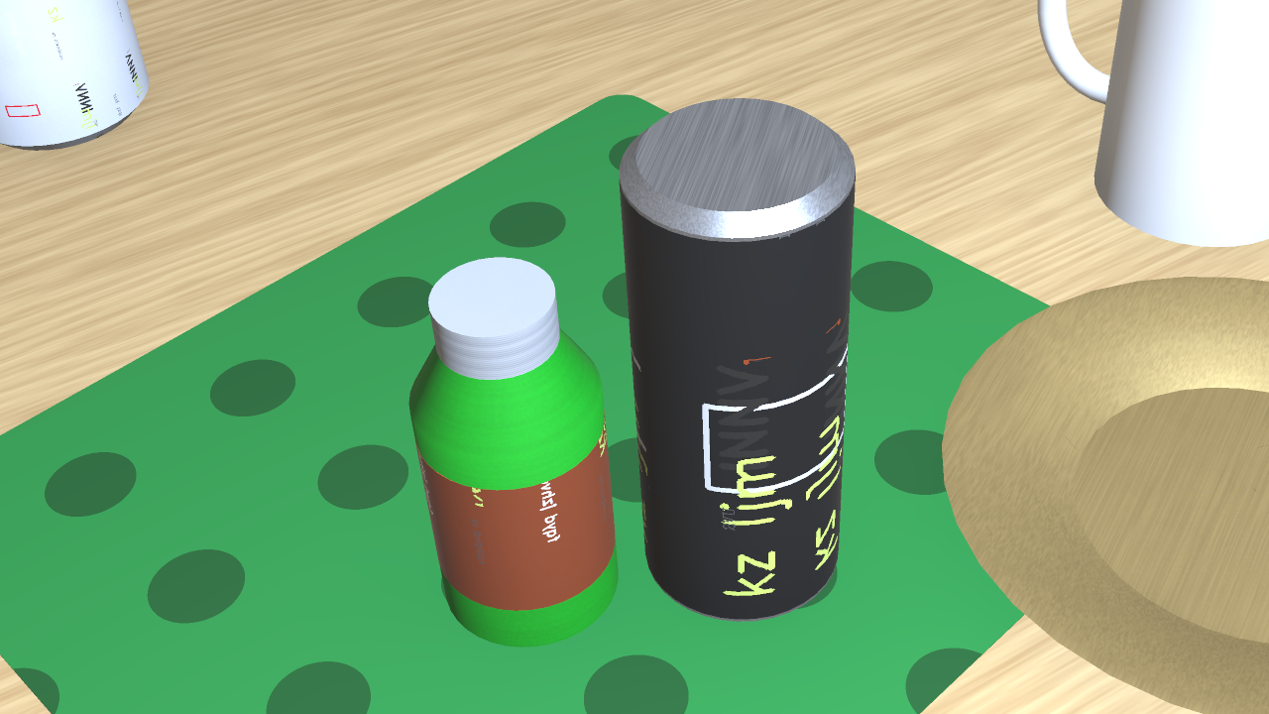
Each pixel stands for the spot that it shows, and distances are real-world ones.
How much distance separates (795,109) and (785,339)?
54 mm

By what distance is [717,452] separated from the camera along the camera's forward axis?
0.388 metres

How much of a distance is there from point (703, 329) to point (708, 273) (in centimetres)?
1.6

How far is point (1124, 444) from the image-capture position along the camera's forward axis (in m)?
0.470

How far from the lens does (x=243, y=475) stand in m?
0.485

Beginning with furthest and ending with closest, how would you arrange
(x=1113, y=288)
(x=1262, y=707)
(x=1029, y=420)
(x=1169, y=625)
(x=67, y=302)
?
(x=67, y=302), (x=1113, y=288), (x=1029, y=420), (x=1169, y=625), (x=1262, y=707)

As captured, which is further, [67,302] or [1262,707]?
[67,302]

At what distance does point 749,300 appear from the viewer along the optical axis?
0.356 meters

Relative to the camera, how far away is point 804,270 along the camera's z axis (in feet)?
1.166

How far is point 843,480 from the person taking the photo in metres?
0.470

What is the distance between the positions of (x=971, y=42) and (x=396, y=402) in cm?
29.1

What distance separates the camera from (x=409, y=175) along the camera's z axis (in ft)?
1.970

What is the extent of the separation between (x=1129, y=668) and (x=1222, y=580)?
0.171 feet

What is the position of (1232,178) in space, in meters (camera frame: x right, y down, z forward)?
(0.193, -0.058, 0.525)

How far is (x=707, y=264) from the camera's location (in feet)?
1.151

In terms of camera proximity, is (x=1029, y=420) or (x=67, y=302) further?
(x=67, y=302)

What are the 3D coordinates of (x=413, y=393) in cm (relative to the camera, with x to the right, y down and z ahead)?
(-5.4, 0.9, 40.0)
